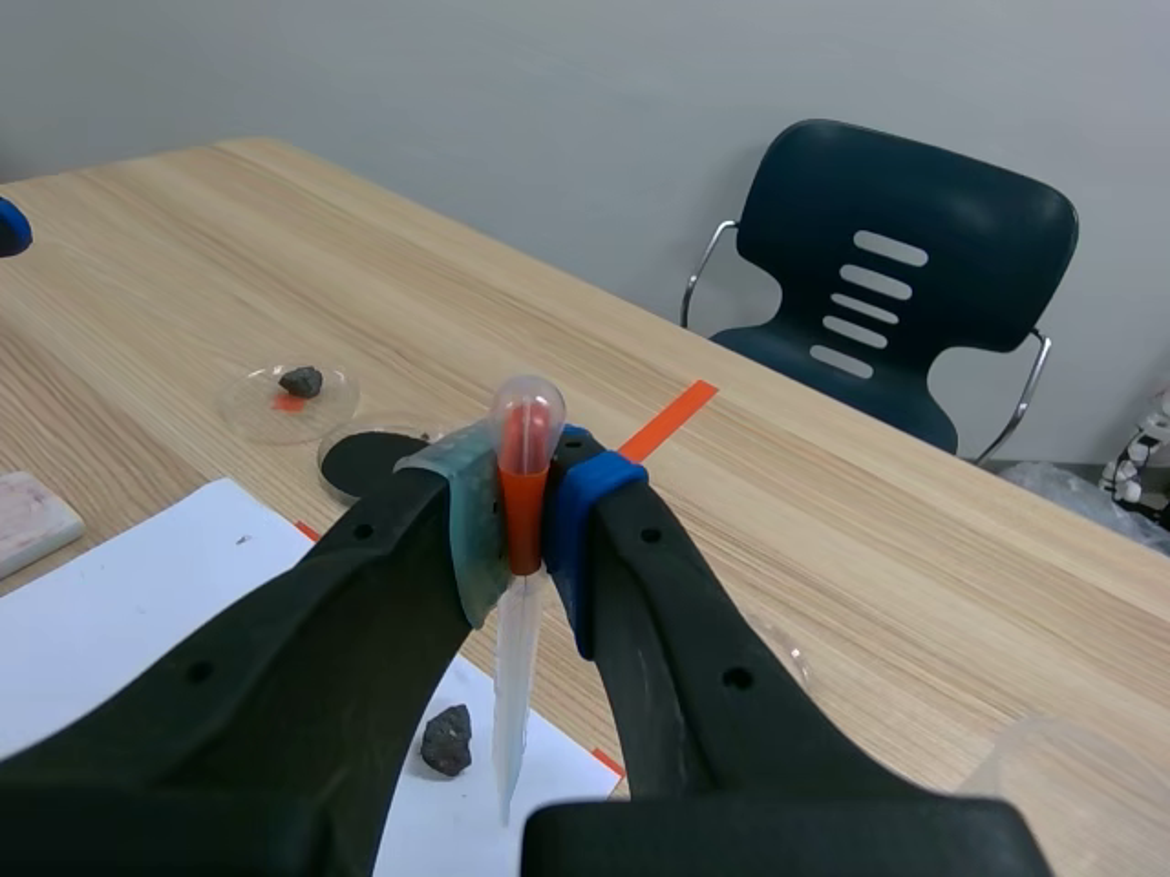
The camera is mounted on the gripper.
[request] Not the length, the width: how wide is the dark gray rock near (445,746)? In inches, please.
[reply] Probably around 0.8 inches.
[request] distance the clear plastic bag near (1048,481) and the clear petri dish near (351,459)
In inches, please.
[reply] Roughly 69.0 inches.
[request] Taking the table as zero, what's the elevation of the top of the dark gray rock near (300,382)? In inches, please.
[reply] It reaches 0.7 inches.
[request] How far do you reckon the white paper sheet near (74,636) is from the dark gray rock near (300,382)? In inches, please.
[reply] My estimate is 8.3 inches.
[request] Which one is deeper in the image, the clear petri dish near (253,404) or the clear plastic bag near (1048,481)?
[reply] The clear plastic bag, it's more distant.
